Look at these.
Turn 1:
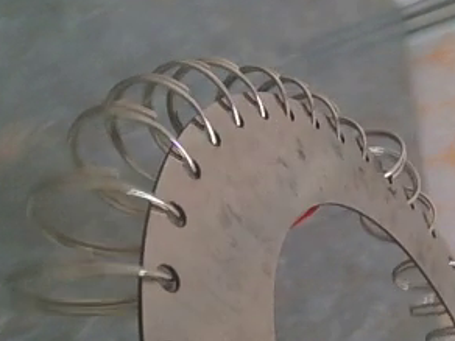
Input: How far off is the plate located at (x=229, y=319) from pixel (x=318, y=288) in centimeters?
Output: Roughly 37.5 centimeters.
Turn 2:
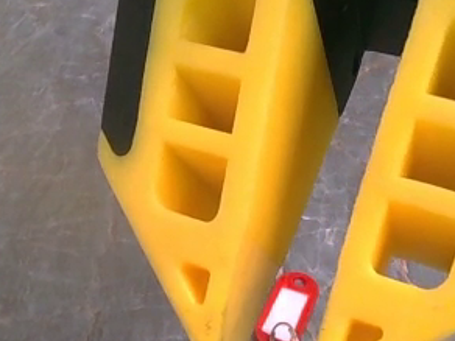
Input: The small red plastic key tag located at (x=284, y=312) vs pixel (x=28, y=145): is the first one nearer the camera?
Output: Yes.
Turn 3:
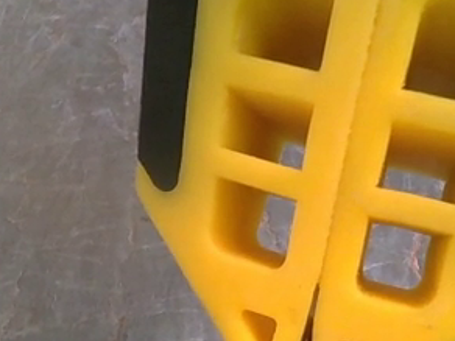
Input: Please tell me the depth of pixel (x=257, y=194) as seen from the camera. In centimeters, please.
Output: Roughly 8.5 centimeters.
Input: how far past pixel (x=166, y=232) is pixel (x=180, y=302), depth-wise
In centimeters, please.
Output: Roughly 22.8 centimeters.
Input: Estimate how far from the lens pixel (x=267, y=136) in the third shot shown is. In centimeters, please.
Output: Roughly 8.5 centimeters.
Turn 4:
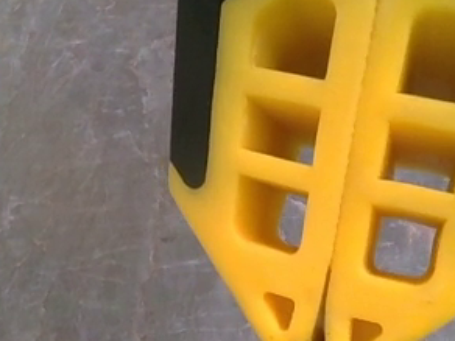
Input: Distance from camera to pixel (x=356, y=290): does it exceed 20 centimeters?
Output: No.
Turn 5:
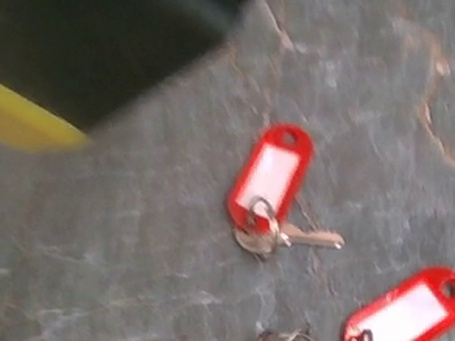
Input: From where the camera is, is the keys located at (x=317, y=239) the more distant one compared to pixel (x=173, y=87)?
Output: No.
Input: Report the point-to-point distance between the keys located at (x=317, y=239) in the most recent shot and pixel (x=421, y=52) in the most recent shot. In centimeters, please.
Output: Roughly 9.8 centimeters.
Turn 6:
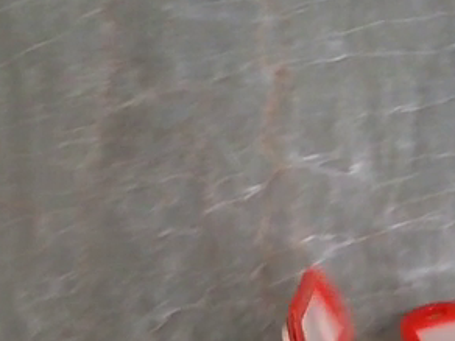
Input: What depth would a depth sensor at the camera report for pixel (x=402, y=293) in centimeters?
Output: Roughly 17.4 centimeters.
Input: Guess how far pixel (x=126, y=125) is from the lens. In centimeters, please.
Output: Roughly 20.2 centimeters.
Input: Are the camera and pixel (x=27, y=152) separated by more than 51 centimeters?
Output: No.
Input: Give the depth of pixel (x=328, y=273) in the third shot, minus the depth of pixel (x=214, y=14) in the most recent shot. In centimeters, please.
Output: -12.6 centimeters.
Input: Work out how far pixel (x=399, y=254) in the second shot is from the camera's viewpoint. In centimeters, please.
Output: Roughly 9.3 centimeters.
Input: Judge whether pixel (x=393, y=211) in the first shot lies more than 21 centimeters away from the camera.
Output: No.
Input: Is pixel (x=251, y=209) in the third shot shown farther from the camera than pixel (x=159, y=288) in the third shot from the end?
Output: No.
